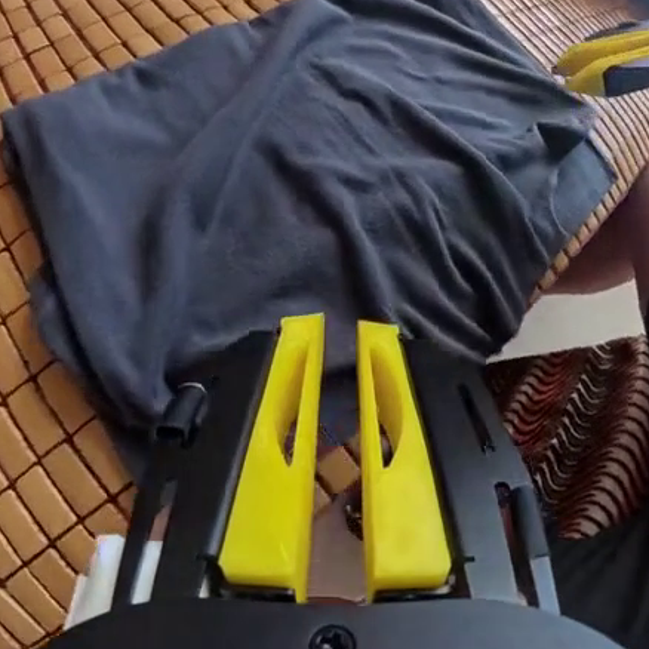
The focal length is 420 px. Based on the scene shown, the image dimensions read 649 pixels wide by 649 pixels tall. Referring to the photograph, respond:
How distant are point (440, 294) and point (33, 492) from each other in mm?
277

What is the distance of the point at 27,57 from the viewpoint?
0.245 m

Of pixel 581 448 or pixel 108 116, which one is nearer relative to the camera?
pixel 108 116

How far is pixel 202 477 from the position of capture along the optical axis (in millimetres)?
75

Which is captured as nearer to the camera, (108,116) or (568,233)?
(108,116)

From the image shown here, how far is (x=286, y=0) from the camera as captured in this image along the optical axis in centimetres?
30.8

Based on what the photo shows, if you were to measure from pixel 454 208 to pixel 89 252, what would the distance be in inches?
9.51

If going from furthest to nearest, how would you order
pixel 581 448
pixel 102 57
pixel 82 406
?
pixel 581 448, pixel 102 57, pixel 82 406

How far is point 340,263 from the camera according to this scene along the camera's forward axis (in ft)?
0.843

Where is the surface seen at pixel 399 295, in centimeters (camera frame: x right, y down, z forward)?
(4.8, -1.9, 26.3)

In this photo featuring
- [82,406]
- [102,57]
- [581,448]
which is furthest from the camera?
[581,448]

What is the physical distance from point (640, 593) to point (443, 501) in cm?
25.9

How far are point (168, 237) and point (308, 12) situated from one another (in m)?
0.223

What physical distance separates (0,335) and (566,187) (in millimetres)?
444

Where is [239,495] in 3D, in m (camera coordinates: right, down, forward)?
(-0.016, 0.031, 0.073)

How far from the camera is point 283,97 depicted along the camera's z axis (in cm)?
27.6

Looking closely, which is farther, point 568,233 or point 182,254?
point 568,233

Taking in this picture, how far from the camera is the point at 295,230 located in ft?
0.839

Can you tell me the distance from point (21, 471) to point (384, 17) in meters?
0.443

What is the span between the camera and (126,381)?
0.200m

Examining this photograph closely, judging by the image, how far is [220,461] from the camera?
78mm

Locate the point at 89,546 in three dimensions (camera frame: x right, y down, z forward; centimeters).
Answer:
(-13.2, 12.2, 19.3)

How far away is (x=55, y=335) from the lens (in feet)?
0.653
